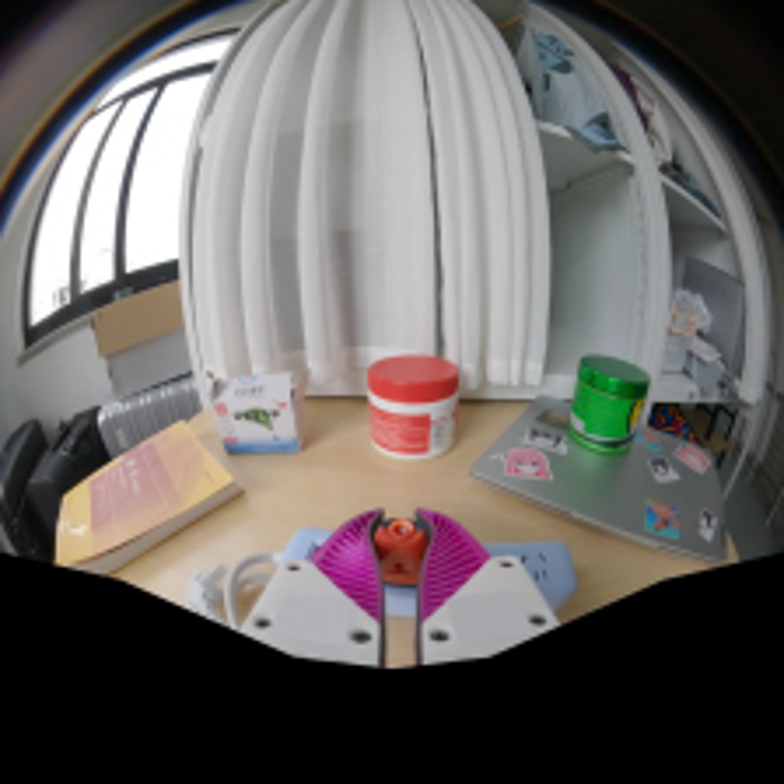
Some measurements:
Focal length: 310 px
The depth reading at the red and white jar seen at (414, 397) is 287 millimetres.
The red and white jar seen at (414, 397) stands 90 millimetres high.
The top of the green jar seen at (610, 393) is 104 millimetres above the table.
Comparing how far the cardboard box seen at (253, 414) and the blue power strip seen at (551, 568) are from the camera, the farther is the cardboard box.
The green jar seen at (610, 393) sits 250 millimetres from the camera.
